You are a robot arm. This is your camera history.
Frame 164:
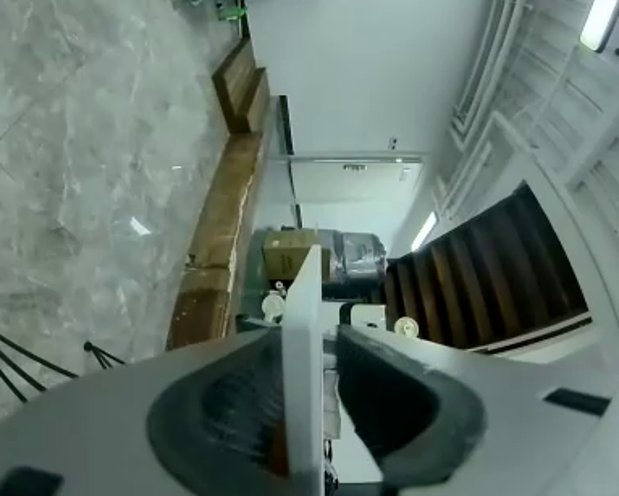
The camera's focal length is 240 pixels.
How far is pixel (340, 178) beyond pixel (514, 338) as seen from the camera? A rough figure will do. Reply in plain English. Around 1.8 meters, I think.
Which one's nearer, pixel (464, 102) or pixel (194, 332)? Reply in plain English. Pixel (194, 332) is closer.
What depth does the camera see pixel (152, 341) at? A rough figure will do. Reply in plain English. Somewhere near 0.9 meters.
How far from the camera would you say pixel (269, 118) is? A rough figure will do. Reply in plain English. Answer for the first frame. Its depth is about 2.1 meters.
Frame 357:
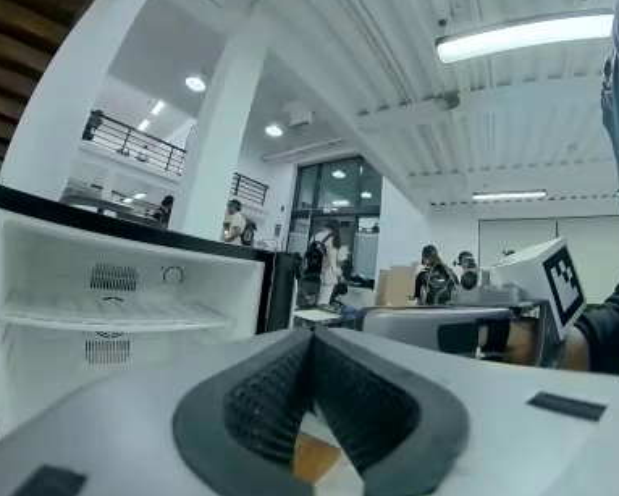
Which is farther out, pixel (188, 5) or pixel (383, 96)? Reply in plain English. Pixel (383, 96) lies farther out.
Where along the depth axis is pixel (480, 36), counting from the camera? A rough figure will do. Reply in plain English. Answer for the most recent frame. Its depth is about 0.9 meters.
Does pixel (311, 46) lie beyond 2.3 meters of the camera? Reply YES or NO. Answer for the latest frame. NO
